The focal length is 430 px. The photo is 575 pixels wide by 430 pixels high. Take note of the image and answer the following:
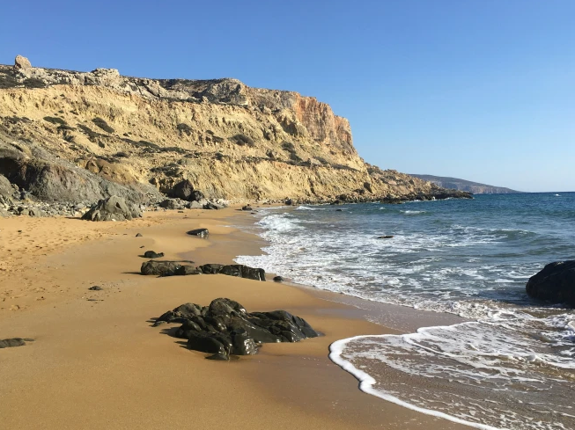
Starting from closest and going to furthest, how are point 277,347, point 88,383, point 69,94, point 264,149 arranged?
point 88,383 → point 277,347 → point 69,94 → point 264,149

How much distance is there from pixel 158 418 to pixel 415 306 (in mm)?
5814

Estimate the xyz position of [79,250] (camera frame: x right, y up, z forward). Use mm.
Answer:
(-5491, -929, 11407)

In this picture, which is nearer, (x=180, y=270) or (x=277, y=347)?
(x=277, y=347)

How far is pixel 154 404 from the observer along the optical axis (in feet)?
11.7

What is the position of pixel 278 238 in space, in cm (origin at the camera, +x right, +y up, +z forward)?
(-37, -98, 1806)

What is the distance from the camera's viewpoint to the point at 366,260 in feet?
42.1

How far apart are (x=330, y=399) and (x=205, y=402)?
1.13 m

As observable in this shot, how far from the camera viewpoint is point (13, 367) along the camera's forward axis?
13.7ft

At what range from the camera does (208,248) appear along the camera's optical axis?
47.6 feet

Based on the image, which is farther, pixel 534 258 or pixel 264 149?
pixel 264 149

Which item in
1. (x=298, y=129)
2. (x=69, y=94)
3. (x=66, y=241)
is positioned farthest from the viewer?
(x=298, y=129)

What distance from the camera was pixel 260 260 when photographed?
42.4 ft

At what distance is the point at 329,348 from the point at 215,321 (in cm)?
152

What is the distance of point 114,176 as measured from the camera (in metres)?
31.3

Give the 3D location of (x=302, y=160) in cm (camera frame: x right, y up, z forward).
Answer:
(245, 899, 7145)

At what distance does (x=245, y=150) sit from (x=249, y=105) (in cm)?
1590

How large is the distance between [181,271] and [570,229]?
19213 mm

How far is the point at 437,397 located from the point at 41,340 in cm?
438

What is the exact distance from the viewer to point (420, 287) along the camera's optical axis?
9.43 m

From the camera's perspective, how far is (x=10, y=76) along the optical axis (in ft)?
166

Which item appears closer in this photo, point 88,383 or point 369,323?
point 88,383

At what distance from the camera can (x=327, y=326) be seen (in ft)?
21.8
